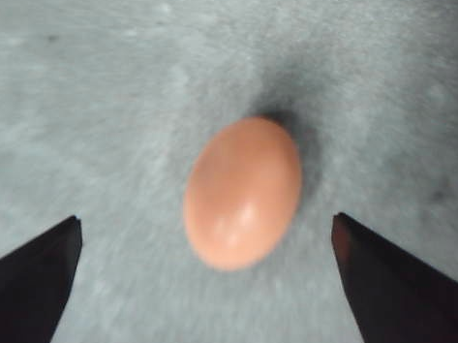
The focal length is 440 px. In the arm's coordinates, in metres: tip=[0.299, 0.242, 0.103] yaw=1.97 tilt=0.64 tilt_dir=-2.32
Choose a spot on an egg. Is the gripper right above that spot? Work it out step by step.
Egg: at (244, 194)
Going straight down, the gripper lands at: (236, 226)
Error right in the image ≈ 0.002 m
Error up in the image ≈ 0.011 m
Image right, in the arm's axes = (cos(yaw), sin(yaw)) = (cos(1.97), sin(1.97)) = (-0.389, 0.921)
Image up, in the arm's axes = (-sin(yaw), cos(yaw)) = (-0.921, -0.389)
Move = error right × image right + error up × image up = 0.002 × (-0.389, 0.921) + 0.011 × (-0.921, -0.389) = (-0.011, -0.002) m
Goal = tip + move = (0.299, 0.242) + (-0.011, -0.002) = (0.288, 0.240) m
Length of the move = √((-0.011)² + (-0.002)²) = 0.011 m
Lined up (within 0.02 m)? 0.011 < 0.02, so yes
